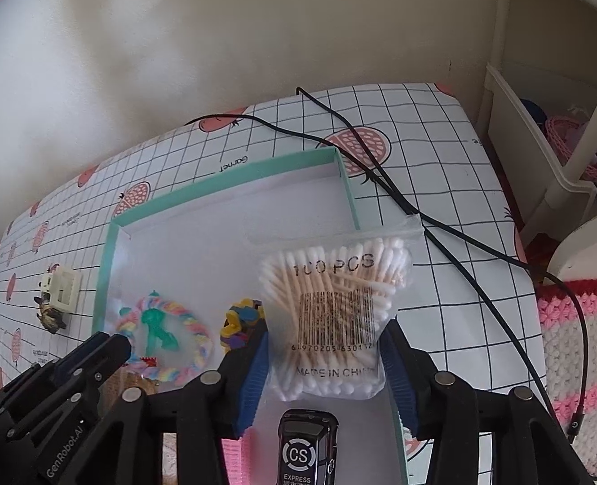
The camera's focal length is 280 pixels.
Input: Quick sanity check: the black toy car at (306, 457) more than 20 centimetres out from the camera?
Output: nope
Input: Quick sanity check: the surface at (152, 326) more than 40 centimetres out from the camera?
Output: nope
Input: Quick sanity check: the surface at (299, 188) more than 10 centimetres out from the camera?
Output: yep
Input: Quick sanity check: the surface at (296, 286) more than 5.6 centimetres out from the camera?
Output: yep
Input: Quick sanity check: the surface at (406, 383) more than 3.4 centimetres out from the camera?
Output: yep
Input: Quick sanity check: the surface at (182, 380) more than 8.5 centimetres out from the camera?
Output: yep
